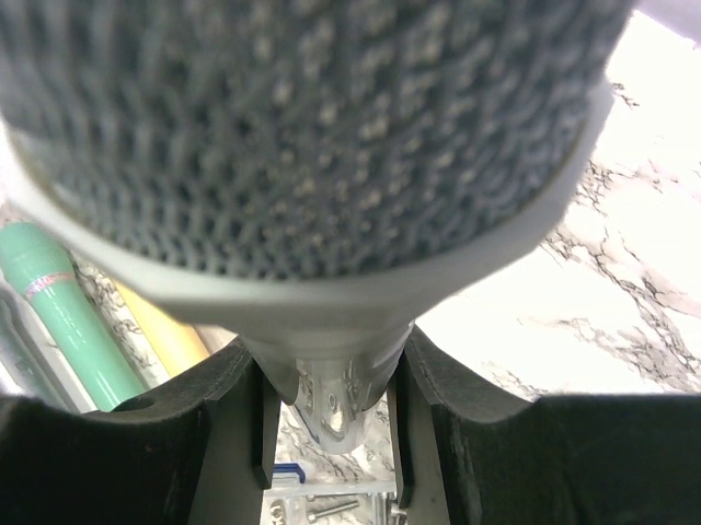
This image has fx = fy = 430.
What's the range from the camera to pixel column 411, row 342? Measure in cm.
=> 10.7 centimetres
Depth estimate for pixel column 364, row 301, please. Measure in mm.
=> 62 millimetres
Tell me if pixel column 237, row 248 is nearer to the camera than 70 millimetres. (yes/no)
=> yes
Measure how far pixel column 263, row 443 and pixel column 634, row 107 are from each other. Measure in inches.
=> 15.7 inches
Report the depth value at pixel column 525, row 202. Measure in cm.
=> 5.9 centimetres
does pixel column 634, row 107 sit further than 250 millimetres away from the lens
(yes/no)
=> yes
